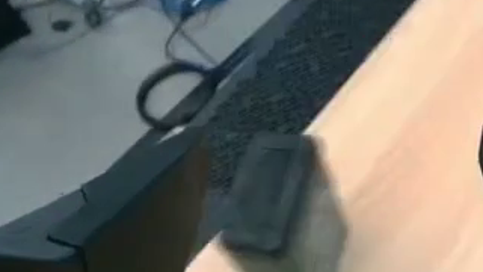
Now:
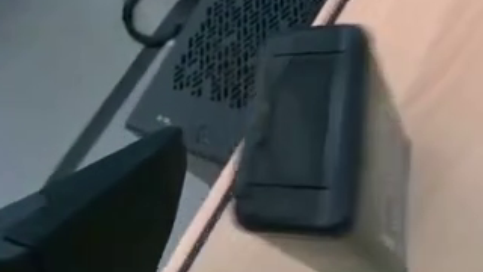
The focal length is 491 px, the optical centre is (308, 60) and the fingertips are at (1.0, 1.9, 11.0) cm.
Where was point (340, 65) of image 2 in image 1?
[295, 158]
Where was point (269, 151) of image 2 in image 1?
[244, 209]
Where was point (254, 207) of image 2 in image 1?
[230, 236]
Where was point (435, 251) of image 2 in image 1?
out of view
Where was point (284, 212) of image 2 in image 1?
[246, 240]
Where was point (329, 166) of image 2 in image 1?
[278, 218]
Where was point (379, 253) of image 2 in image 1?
out of view
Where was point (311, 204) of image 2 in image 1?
[262, 237]
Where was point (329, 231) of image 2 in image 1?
[271, 254]
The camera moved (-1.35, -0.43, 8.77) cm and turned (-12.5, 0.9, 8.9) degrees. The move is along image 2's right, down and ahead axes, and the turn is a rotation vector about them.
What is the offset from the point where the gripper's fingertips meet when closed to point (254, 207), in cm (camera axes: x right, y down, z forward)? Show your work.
In image 1: (230, 236)
Lens distortion: small
Corrected for the turn = (230, 236) rotated by (12.5, -0.9, -8.9) degrees = (245, 133)
Parallax in y = 133 − 207 = -74 px
Pixels from centre = 133 − 60 = 73 px
Depth = (focal length × move down − pixels from centre × move ahead) / parallax = (491 × (-0.43) − 73 × 8.77) / (-74) = (-211.13 − 640.21) / (-74) = -851.34 / (-74) = 11.5 cm
Right of the camera = (x − centre x) × depth / focal length = (254 − 308) × 11.5 / 491 = -1.3 cm
Down from the camera = (y − centre y) × depth / focal length = (207 − 60) × 11.5 / 491 = 3.4 cm
Offset = (right, down, depth) − fingertips = (-1.3, 3.4, 11.5) − (1.0, 1.9, 11.0) = (-2.3, 1.5, 0.5) cm
Between the fingers? maybe
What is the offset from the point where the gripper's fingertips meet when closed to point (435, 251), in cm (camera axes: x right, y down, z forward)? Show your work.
In image 1: out of view, so can't triangulate
Depth ≈ 17.2 cm
Right of the camera = (x − centre x) × depth / focal length = (435 − 308) × 17.2 / 491 = 4.4 cm
Down from the camera = (y − centre y) × depth / focal length = (251 − 60) × 17.2 / 491 = 6.7 cm
Offset = (right, down, depth) − fingertips = (4.4, 6.7, 17.2) − (1.0, 1.9, 11.0) = (3.4, 4.8, 6.2) cm
Between the fingers? no
